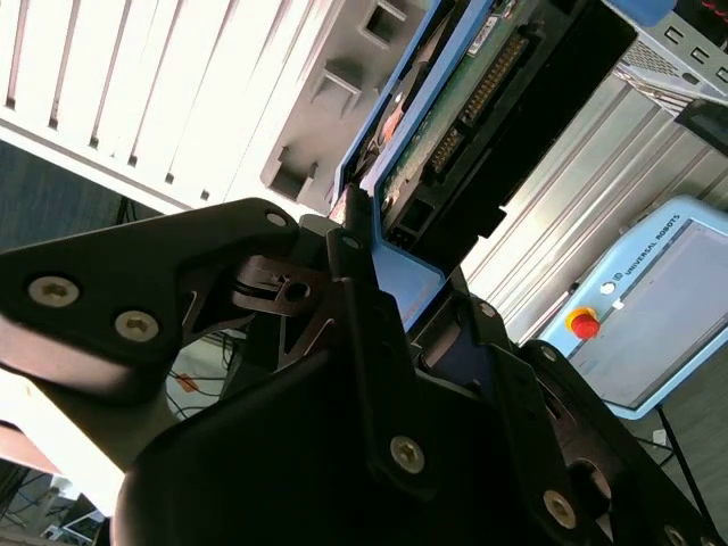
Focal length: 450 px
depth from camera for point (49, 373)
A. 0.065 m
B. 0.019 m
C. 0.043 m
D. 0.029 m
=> A.
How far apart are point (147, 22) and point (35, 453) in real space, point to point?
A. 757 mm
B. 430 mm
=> B.
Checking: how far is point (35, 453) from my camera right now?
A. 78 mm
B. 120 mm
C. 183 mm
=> A.
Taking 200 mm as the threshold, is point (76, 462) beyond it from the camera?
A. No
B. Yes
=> A.
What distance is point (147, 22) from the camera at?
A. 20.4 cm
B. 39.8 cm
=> B.
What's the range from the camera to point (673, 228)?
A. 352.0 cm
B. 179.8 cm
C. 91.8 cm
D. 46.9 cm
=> D.
